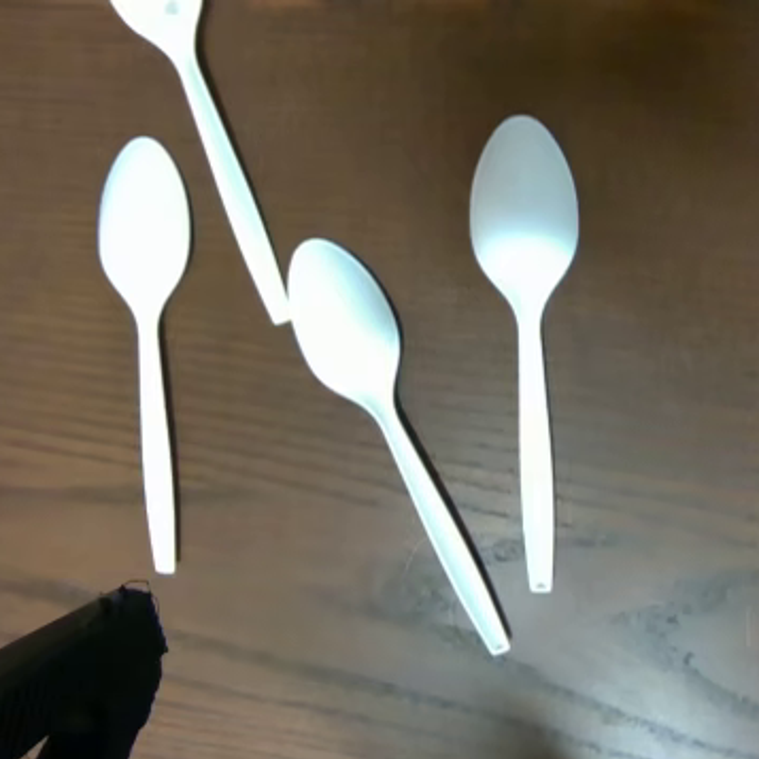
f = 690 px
**Question:** how far are the fingertips from the white plastic spoon at x=145, y=213? No need to be exact.
**Answer:** 228 mm

**Question:** Determine the left-right offset of the utensil at x=524, y=198 from the fingertips. No need to be exact.
**Answer:** right by 17 mm

**Question:** Distance the end effector must still advance to come level with the utensil at x=524, y=198? No need to be exact.
**Answer:** 172 mm

